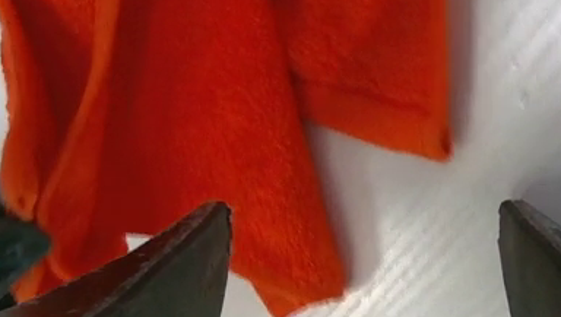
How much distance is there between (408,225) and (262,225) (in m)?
0.043

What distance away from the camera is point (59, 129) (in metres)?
0.186

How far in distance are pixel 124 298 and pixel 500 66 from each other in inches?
3.71

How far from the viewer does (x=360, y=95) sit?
165 mm

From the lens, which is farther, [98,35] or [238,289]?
[238,289]

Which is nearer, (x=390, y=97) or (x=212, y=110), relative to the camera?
(x=390, y=97)

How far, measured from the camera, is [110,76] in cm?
18.0

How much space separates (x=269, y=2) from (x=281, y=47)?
0.013 meters

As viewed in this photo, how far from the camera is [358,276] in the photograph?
19.2cm

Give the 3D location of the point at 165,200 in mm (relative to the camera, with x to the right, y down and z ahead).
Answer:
(-33, 12, 194)

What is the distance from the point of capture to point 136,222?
0.197 m

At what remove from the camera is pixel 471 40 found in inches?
5.61

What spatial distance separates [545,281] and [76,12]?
0.141 metres

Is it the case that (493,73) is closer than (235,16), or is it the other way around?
(493,73)

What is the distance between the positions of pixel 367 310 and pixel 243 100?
0.074 metres

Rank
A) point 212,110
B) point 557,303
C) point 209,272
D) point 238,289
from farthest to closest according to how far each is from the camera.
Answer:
point 238,289 → point 212,110 → point 209,272 → point 557,303

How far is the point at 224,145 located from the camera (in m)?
0.183

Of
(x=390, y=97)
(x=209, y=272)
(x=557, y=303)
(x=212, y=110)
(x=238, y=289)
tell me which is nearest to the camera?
(x=557, y=303)

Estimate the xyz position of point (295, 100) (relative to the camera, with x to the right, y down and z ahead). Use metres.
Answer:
(0.005, -0.017, 0.180)

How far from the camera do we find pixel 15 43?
0.186 meters

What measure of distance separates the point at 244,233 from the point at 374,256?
0.128ft

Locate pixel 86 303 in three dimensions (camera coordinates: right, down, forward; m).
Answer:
(-0.026, 0.020, 0.092)

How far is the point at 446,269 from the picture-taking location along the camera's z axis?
0.166 meters
